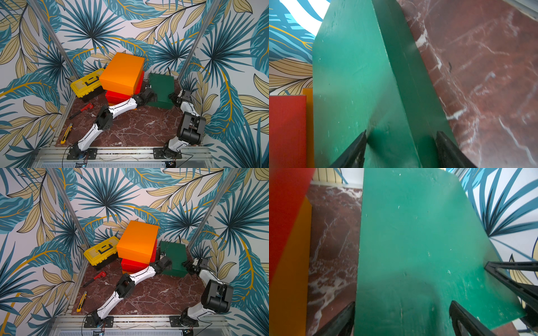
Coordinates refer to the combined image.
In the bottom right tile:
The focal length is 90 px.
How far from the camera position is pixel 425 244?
136 millimetres

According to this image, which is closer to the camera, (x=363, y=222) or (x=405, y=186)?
(x=363, y=222)

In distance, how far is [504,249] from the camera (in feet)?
1.028

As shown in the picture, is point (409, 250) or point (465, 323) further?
point (409, 250)

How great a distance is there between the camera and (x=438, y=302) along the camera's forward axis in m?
0.109

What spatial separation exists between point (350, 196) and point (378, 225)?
0.732 feet

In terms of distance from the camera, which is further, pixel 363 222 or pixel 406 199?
pixel 406 199

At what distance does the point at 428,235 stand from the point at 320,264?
21.2 cm

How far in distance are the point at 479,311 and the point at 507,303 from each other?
67 millimetres

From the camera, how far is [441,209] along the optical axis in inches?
7.24

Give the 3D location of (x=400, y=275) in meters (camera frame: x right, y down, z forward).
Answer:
(-0.003, 0.025, 0.106)

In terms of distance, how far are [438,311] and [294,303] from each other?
19.5cm

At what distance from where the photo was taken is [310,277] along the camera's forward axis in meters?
0.173

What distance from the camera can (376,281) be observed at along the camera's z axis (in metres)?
0.096

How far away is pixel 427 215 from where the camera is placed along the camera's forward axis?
0.163m

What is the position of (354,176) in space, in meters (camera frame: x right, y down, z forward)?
(-0.154, -0.225, 0.300)

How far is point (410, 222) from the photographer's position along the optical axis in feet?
0.470

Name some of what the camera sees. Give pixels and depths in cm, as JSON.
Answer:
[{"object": "lid", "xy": [414, 233], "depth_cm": 13.8}]
